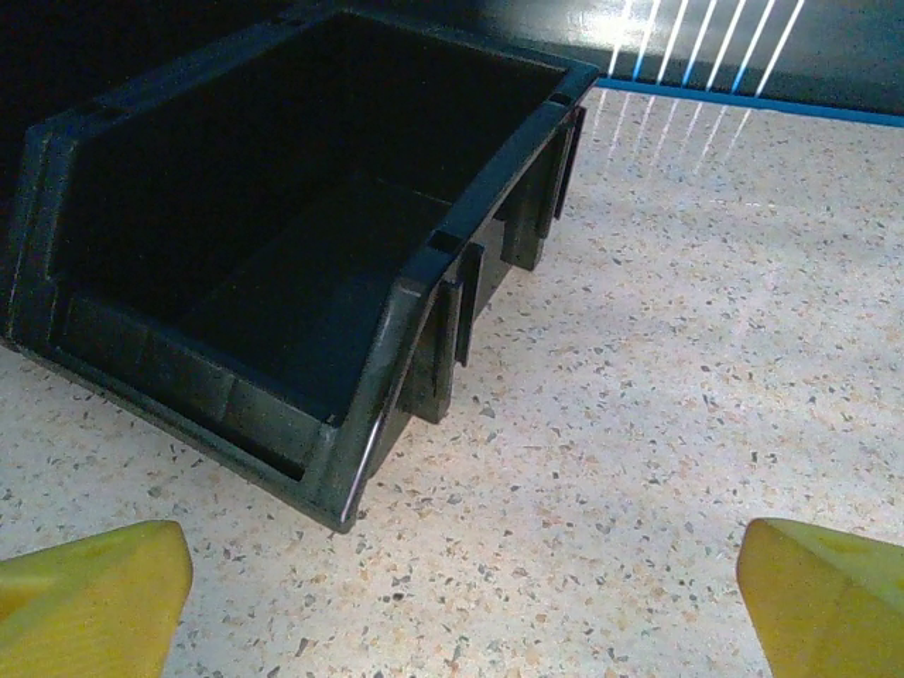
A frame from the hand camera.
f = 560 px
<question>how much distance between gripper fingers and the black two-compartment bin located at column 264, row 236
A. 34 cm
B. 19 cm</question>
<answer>B.</answer>
